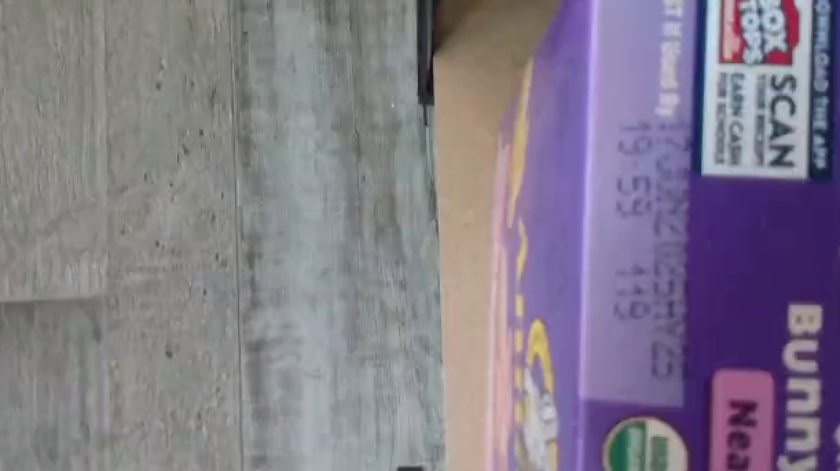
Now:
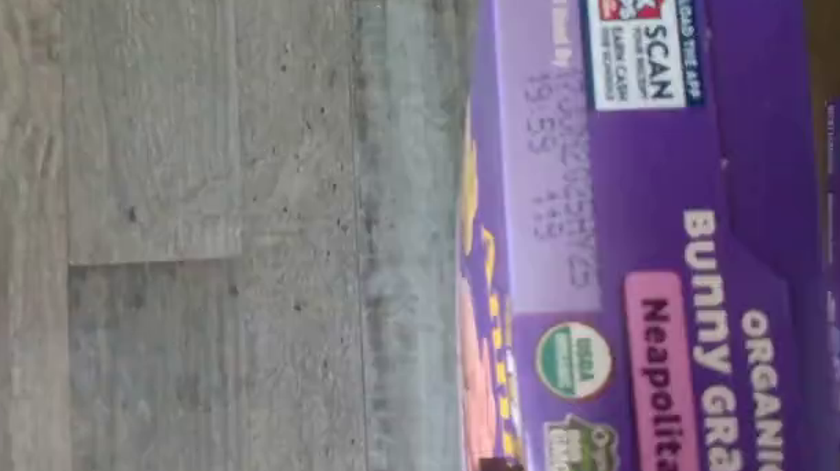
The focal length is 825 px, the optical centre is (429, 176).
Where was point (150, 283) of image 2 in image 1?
[5, 326]
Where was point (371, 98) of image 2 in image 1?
[257, 119]
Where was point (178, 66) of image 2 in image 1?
[40, 84]
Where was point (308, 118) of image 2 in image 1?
[185, 142]
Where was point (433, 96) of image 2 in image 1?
[325, 118]
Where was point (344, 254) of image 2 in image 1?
[223, 293]
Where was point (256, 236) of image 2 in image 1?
[124, 274]
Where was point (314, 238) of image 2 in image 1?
[189, 275]
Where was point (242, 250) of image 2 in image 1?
[108, 289]
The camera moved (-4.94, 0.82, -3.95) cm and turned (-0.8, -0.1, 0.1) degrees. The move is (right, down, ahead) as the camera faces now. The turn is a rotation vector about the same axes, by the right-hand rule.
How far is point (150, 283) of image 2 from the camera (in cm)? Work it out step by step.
In image 1: (5, 326)
Lens distortion: small
With the camera's turn undone = (5, 326) rotated by (0.8, 0.1, -0.1) degrees = (8, 315)
Parallax in x = 8 − 150 = -142 px
Pixels from centre = 8 − 429 = -421 px
Depth = (focal length × move right − pixels from centre × move ahead) ÷ parallax = (825 × (-4.94) − (-421) × (-3.95)) ÷ (-142) = (-4075.5 − 1662.95) ÷ (-142) = -5738.45 ÷ (-142) = 40.4 cm
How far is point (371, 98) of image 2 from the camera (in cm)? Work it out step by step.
In image 1: (257, 119)
Lens distortion: small
With the camera's turn undone = (257, 119) rotated by (0.8, 0.1, -0.1) degrees = (258, 108)
Parallax in x = 258 − 371 = -113 px
Pixels from centre = 258 − 429 = -171 px
Depth = (focal length × move right − pixels from centre × move ahead) ÷ parallax = (825 × (-4.94) − (-171) × (-3.95)) ÷ (-113) = (-4075.5 − 675.45) ÷ (-113) = -4750.95 ÷ (-113) = 42.0 cm
